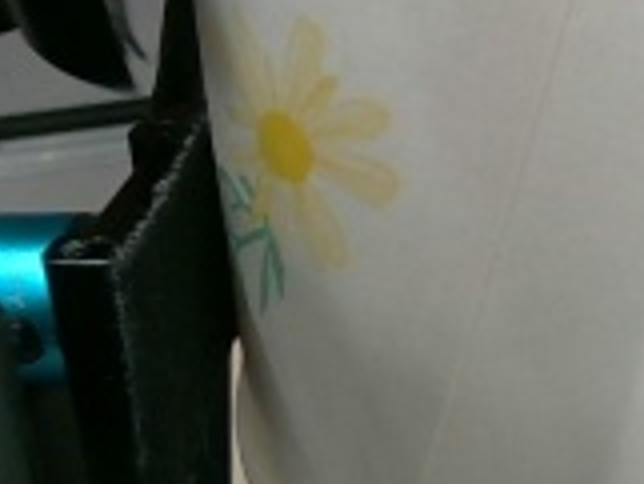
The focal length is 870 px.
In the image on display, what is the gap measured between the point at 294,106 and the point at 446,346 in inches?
1.00

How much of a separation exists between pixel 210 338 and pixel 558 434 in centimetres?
4.0

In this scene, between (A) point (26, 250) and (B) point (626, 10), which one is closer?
(B) point (626, 10)

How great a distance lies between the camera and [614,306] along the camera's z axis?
0.075 m

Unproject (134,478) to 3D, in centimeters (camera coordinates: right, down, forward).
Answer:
(-1.7, 2.2, 8.6)

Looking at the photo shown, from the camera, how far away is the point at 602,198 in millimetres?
71

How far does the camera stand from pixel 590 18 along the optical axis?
64 mm

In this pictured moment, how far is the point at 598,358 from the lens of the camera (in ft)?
0.251

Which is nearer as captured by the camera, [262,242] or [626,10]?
[626,10]

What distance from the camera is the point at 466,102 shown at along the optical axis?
0.226 ft

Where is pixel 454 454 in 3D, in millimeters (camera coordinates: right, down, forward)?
(13, 20, 83)

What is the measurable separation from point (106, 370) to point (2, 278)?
0.046 feet

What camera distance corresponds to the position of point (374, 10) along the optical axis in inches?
2.70

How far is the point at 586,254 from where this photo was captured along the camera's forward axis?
7.3 centimetres

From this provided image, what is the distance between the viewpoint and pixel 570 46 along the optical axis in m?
0.065

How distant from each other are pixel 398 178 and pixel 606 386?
27 mm

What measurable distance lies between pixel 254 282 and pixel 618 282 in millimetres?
37

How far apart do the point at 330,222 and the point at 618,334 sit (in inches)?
1.09

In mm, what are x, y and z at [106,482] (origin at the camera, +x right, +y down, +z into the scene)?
(-20, 22, 86)

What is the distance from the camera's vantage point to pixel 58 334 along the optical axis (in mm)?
81
